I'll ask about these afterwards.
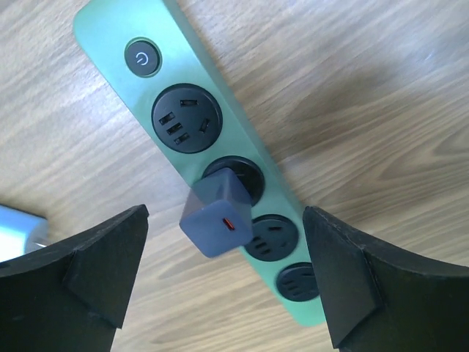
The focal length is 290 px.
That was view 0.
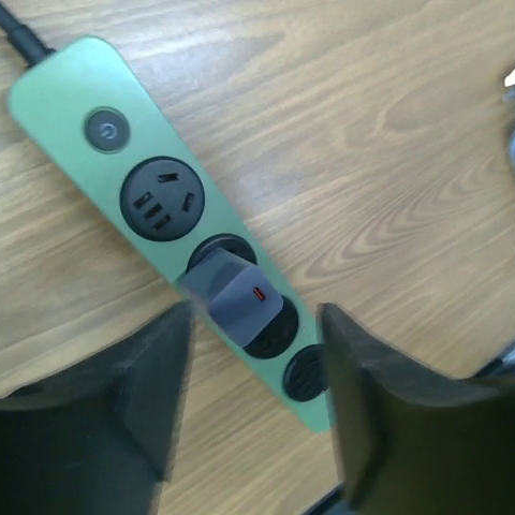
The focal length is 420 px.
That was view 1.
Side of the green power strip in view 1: left.
